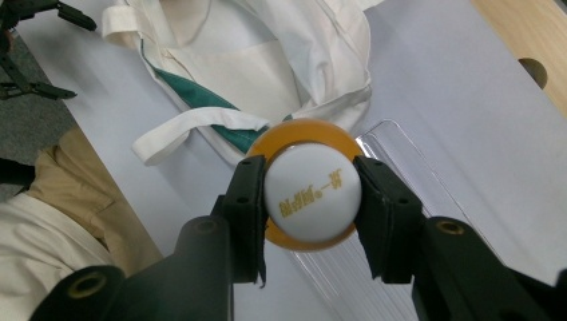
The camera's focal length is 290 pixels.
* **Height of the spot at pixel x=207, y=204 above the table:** 0.0 cm
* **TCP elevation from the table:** 24.9 cm
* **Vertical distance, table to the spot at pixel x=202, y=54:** 1.7 cm
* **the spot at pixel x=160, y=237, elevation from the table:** 0.0 cm
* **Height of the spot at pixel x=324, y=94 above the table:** 8.1 cm
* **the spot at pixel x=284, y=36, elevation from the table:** 8.0 cm
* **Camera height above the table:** 36.2 cm
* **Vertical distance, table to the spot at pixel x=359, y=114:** 8.9 cm
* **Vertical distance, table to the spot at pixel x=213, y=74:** 1.5 cm
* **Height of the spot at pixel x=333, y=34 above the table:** 3.1 cm
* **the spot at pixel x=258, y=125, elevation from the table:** 8.5 cm
